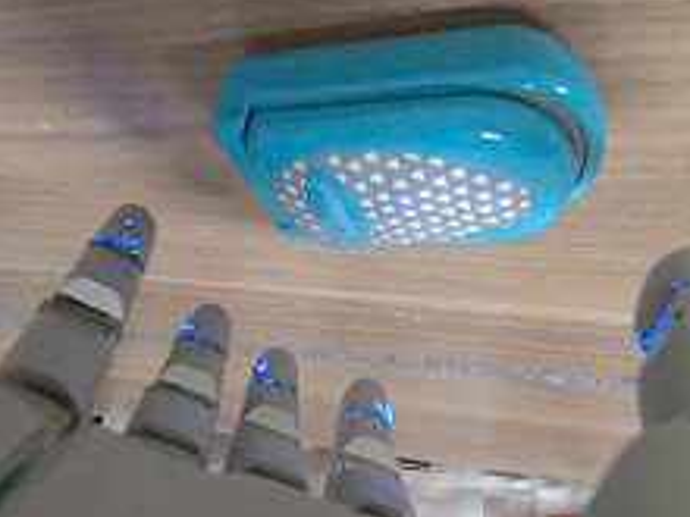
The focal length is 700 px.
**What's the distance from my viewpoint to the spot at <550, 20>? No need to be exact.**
About 0.15 m from the camera.

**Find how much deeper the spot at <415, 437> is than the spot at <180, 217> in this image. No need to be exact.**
It's 0.26 m deeper.

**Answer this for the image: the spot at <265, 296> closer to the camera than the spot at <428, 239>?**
no

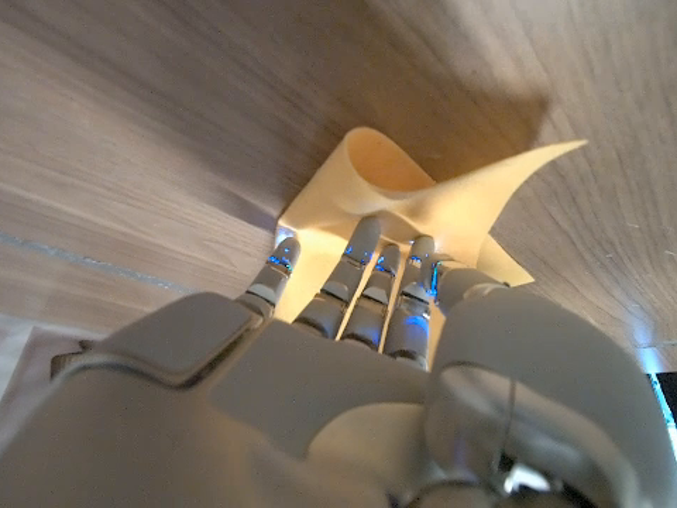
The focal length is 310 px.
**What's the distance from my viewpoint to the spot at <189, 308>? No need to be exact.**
About 0.07 m from the camera.

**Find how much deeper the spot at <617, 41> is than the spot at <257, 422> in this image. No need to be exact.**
It's 0.03 m deeper.

